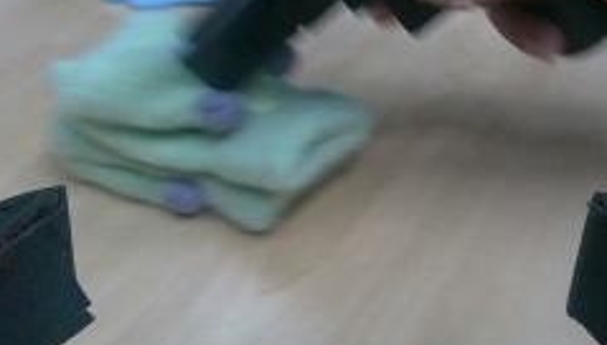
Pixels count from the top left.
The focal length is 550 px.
the spot at (242, 338) depth from viewpoint = 16.6 centimeters
Distance (the spot at (224, 34), the spot at (242, 338)) = 9.9 centimeters
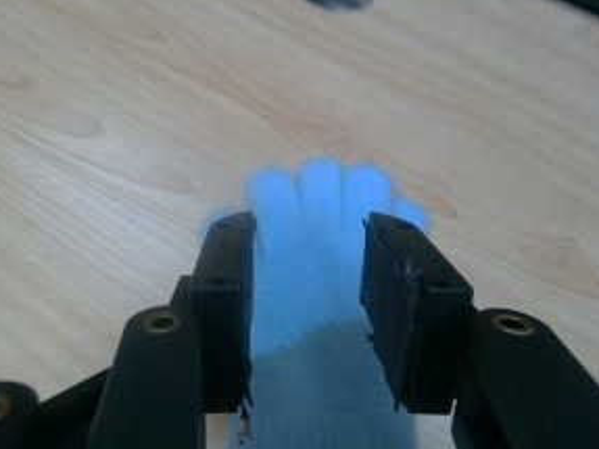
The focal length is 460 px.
the spot at (380, 84) depth from viewpoint = 23.2 centimeters
Distance (the spot at (510, 297), the spot at (537, 166)) = 7.4 centimeters
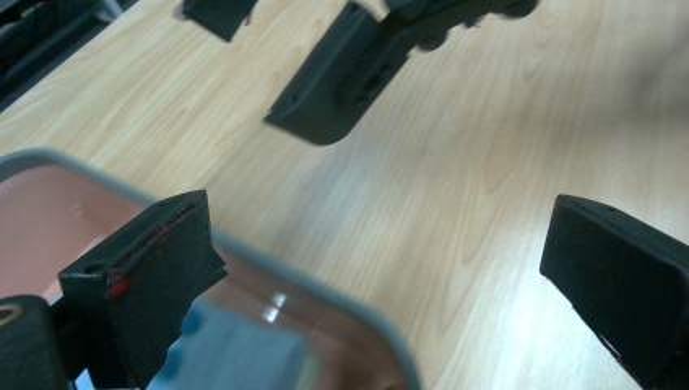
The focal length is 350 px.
the spot at (398, 182) depth from viewpoint = 27.2 centimeters
Distance (the spot at (649, 359), the spot at (163, 106)) = 38.4 centimeters
